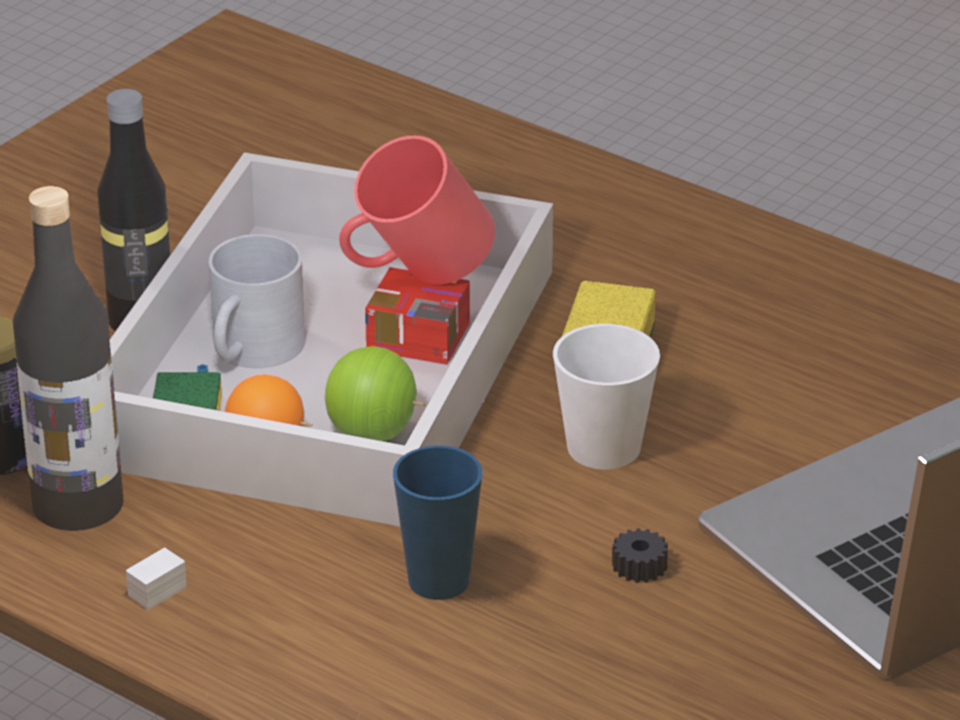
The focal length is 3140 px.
true distance the mug @ (257, 301) to the box @ (417, 316) (m): 0.14
d(the bottle @ (66, 380), the cup @ (438, 517)) (m): 0.32
the box @ (417, 316) depth value (m): 2.75
the surface at (127, 233) distance from the surface at (311, 543) (m): 0.36
depth of the bottle @ (66, 380) (m): 2.50
the cup @ (438, 517) camera depth (m): 2.45
camera depth of the mug @ (257, 301) (m): 2.73
